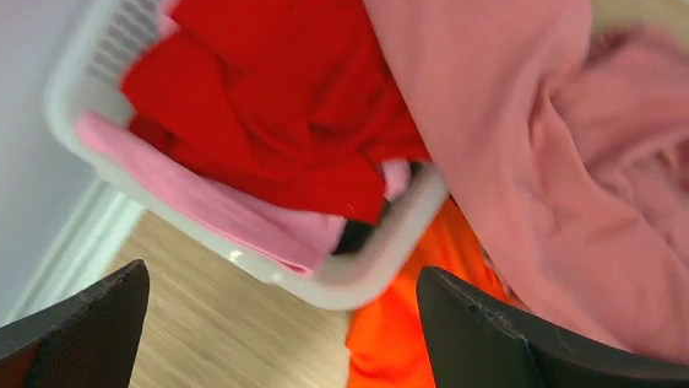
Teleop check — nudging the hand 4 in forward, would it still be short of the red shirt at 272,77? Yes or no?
yes
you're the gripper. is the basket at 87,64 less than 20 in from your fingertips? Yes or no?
yes
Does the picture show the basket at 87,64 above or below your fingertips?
above
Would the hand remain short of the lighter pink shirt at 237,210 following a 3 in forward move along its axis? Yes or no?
yes
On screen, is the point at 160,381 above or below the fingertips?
below
